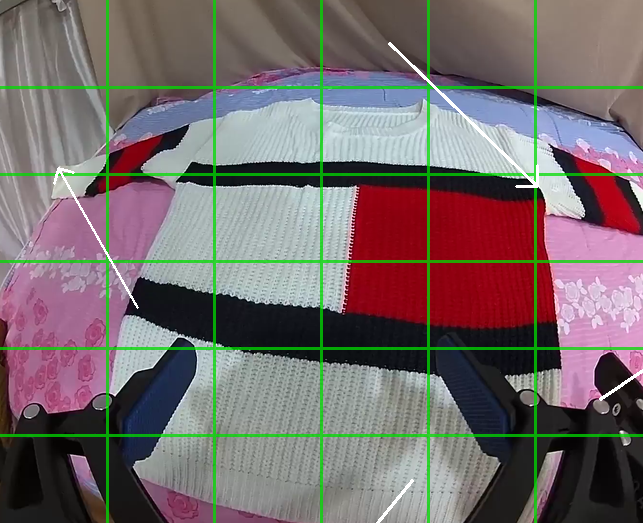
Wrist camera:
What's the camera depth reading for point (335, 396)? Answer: 0.211m
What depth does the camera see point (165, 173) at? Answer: 0.364m
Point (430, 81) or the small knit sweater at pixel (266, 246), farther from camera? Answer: point (430, 81)
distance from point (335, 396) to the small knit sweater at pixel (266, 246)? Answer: 0.157m
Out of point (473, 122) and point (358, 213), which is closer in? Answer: point (358, 213)
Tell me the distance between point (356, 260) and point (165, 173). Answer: 0.294m
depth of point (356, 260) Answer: 0.275m
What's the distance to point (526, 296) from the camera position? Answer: 0.233m
